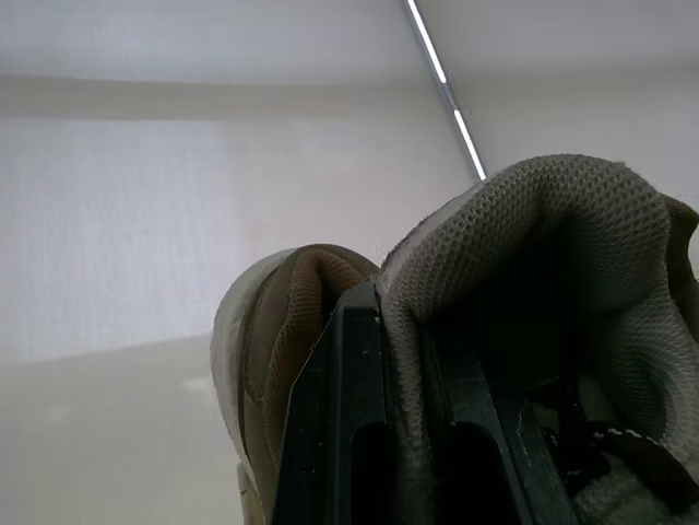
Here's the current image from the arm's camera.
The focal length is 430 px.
Q1. camera distance: the surface at (640, 398) less than the surface at (179, 241)? Return a boolean.
A1. true

Q2. What distance is the surface at (622, 508) from the camera at? Round it.
A2. 6 cm from the camera.

Q3. So how far is the surface at (640, 398) from the surface at (179, 241)? Round it.
A3. roughly 67 cm

Q4. Of the surface at (634, 428) and the surface at (241, 346), which one is farther from the camera?
A4. That would be the surface at (241, 346).

Q5. Find the distance between the surface at (439, 244) and the camera. Round it.
A5. That's 7 cm.

Q6. How far into the scene is the surface at (400, 275), counting from the camera? Round it.
A6. Around 7 cm.

